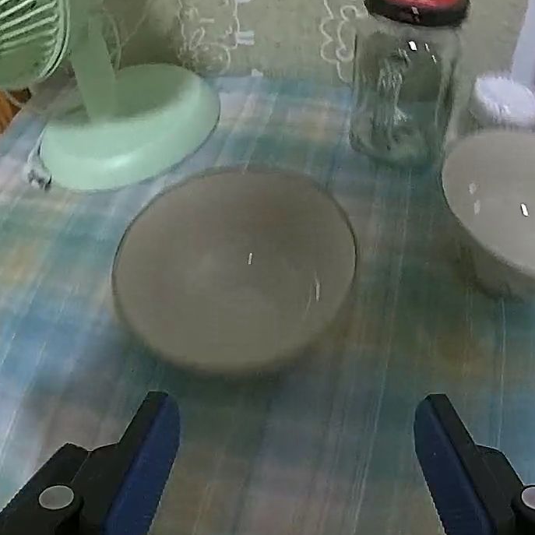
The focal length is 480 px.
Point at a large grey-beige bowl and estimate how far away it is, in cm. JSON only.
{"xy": [234, 269], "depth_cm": 29.4}
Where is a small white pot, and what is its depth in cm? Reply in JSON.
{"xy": [505, 101], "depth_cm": 30.8}
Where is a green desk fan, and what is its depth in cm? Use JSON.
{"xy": [12, 5], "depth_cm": 19.3}
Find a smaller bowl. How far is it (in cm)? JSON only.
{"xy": [533, 215], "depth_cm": 29.6}
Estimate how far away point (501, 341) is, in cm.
28.2
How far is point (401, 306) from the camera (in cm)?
29.9
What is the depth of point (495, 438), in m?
0.248
